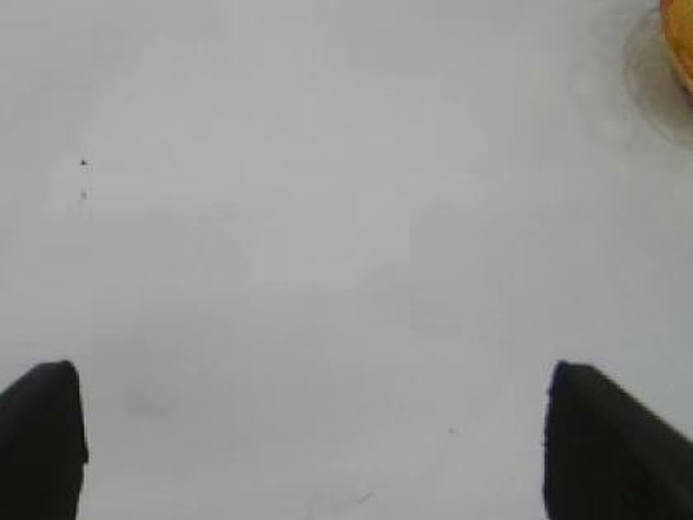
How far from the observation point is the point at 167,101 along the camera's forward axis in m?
0.428

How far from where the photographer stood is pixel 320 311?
1.228 feet

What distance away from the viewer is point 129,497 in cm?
33.3

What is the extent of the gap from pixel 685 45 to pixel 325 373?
0.238m

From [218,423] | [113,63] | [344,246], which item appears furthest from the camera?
[113,63]

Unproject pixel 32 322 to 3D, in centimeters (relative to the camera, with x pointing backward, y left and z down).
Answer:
(-36.7, 13.6, 2.7)

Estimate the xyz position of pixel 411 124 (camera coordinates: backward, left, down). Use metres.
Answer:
(-0.426, -0.033, -0.068)

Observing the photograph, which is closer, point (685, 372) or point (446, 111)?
point (685, 372)

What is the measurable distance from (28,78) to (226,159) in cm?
11.6

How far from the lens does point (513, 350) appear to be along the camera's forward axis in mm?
368

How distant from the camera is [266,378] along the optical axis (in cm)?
35.8

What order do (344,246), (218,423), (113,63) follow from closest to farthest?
(218,423), (344,246), (113,63)

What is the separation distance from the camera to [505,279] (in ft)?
1.263

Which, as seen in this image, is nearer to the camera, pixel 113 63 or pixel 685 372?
pixel 685 372

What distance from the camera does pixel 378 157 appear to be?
41.5 centimetres

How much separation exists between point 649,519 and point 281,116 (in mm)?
354

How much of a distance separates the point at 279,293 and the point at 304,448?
0.071 m

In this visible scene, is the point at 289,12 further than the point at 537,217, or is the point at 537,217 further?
the point at 289,12

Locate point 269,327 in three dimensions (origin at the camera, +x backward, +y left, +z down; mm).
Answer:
(-369, 33, 29)

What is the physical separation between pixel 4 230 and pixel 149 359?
0.097 meters

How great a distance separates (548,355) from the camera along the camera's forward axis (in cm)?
36.8

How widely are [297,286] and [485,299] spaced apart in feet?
0.273

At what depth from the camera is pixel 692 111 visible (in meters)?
0.435
